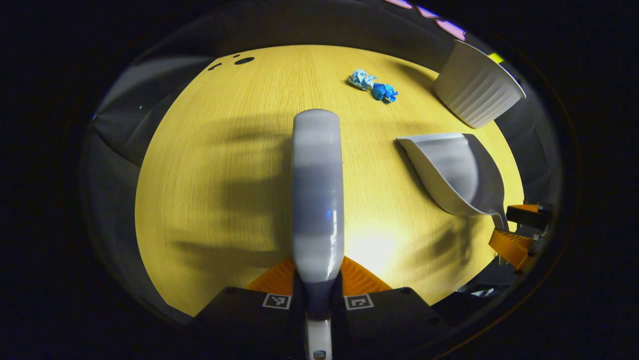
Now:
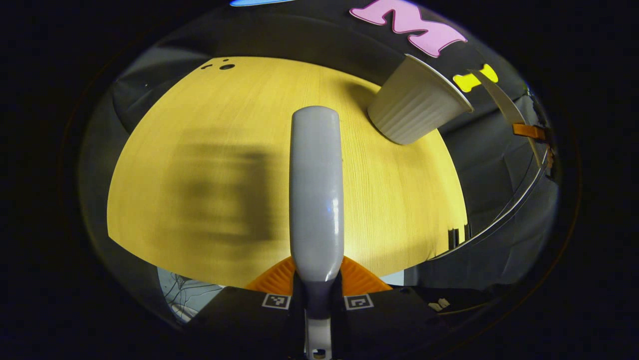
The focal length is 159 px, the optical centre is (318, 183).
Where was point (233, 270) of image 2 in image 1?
hidden
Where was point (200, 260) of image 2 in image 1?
hidden
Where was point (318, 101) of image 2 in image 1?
hidden
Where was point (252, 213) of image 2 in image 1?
hidden
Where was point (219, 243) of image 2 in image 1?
hidden
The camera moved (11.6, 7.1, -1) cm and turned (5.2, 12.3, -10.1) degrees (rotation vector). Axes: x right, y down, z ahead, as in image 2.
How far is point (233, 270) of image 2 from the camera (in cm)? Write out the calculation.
Match in image 1: hidden, so can't triangulate
Depth by eye ≈ 17.3 cm
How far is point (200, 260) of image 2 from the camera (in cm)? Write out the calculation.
Match in image 1: hidden, so can't triangulate
Depth by eye ≈ 16.0 cm
